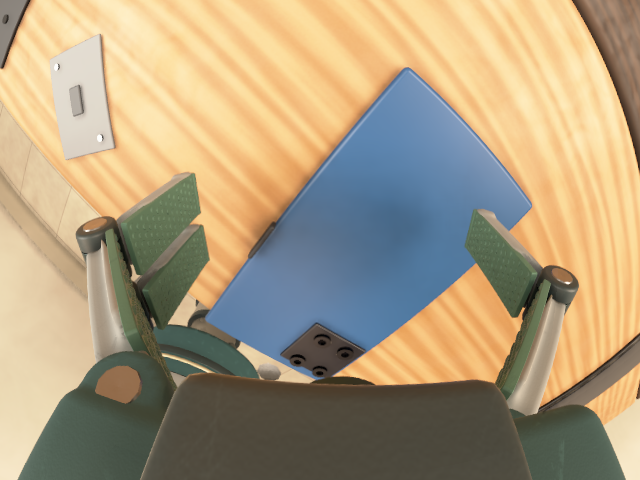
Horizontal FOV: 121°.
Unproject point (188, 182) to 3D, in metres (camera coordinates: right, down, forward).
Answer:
(-0.074, -0.032, 0.157)

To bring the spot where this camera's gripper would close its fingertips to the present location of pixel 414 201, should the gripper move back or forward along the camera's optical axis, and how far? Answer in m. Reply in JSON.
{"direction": "forward", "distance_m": 0.032}

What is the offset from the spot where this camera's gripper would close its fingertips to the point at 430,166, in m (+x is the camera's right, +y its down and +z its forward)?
(0.066, -0.040, 0.019)

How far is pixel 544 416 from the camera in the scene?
37 millimetres

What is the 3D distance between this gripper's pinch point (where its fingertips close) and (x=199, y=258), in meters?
0.09

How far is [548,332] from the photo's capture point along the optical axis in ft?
0.28

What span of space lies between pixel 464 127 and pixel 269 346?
0.848 ft

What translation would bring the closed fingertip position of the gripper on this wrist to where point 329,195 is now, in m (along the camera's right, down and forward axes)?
(-0.003, -0.021, 0.034)

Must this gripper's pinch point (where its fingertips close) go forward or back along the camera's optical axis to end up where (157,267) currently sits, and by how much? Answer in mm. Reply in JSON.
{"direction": "back", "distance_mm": 38}

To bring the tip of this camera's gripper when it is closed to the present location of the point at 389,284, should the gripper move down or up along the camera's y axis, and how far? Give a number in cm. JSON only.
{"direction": "down", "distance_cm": 4.7}

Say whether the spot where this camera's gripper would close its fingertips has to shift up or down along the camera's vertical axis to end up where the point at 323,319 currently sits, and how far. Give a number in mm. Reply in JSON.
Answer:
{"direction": "down", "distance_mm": 81}

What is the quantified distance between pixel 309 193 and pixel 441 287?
0.14 m

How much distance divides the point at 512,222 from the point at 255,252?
204mm

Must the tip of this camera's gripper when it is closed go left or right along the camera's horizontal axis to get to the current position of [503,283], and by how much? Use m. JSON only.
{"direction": "right", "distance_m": 0.080}

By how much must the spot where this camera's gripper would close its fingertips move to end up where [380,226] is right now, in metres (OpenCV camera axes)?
(0.035, 0.000, 0.043)

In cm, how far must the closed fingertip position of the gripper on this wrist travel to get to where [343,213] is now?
4.1

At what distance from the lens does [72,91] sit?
173 mm

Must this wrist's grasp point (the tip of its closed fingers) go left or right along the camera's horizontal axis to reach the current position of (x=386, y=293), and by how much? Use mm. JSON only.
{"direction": "right", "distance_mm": 46}

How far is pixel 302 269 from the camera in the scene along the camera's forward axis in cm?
24.0

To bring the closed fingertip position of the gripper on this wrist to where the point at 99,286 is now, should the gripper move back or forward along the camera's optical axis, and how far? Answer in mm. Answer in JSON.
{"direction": "back", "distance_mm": 96}
